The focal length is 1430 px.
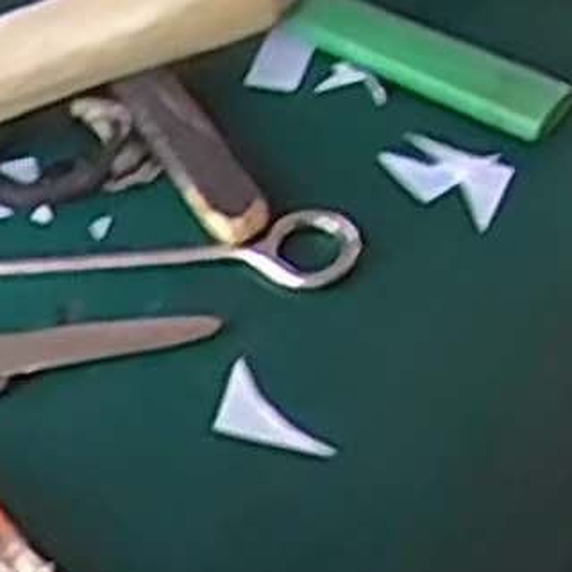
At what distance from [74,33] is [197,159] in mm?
65

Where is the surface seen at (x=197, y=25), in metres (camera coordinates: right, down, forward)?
(-0.033, -0.097, 0.530)

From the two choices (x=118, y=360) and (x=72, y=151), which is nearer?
(x=118, y=360)

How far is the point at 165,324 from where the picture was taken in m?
0.486

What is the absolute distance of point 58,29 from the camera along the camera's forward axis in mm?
513

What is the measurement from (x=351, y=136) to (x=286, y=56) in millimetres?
47

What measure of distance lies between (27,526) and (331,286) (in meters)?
0.133

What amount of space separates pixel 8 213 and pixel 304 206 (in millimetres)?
109

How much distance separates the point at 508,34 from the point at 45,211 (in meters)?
0.206

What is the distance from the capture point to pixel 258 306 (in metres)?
0.493

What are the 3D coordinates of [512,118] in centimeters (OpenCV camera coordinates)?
(8.2, -6.1, 52.7)

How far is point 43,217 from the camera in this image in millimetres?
521

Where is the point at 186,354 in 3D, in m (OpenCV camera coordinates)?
(-0.033, 0.023, 0.481)

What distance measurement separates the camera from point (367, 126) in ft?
1.770

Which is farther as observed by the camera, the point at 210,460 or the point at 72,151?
the point at 72,151

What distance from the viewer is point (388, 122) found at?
0.540 m

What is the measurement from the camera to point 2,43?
0.511 m

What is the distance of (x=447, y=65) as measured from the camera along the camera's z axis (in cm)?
54.3

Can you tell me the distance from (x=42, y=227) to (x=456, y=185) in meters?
0.151

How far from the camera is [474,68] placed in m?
0.539
